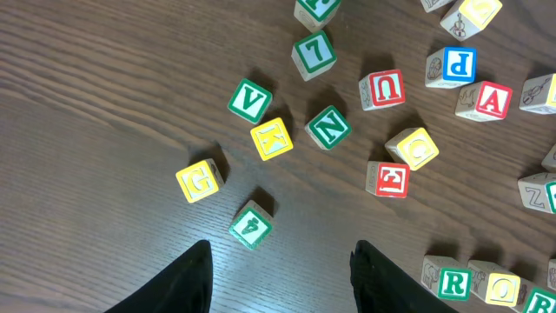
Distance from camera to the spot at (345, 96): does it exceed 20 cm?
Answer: Yes.
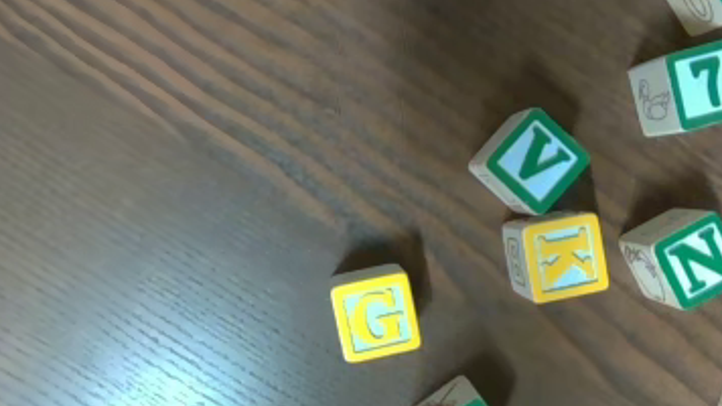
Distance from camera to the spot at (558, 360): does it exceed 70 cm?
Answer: No.
